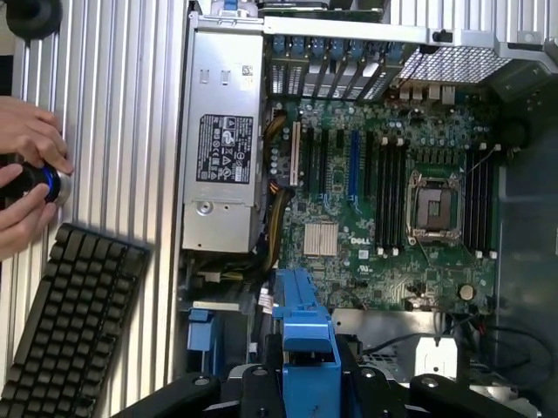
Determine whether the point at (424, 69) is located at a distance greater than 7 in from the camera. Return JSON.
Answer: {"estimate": true}
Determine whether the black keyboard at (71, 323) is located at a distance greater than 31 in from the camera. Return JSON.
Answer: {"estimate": false}
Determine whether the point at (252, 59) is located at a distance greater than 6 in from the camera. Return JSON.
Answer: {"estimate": true}
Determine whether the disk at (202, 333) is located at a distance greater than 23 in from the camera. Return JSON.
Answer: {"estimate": false}
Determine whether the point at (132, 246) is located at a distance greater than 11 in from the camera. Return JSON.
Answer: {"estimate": true}
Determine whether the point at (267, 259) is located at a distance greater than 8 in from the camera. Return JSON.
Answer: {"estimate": true}
